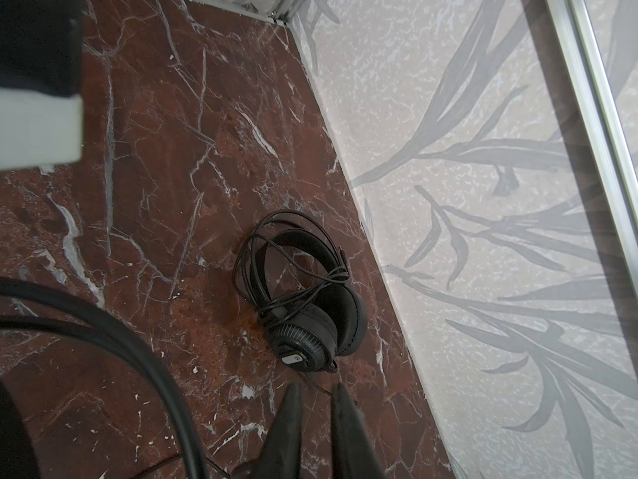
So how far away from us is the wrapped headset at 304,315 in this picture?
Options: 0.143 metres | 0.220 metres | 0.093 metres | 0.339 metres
0.339 metres
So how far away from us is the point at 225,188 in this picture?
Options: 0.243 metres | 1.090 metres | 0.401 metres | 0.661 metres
0.401 metres
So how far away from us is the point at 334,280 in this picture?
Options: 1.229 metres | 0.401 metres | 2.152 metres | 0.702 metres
0.401 metres
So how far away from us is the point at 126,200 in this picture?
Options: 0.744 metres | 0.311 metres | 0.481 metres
0.311 metres
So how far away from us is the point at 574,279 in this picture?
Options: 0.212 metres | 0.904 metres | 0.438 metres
0.438 metres
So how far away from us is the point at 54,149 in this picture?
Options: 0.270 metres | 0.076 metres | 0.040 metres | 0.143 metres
0.076 metres
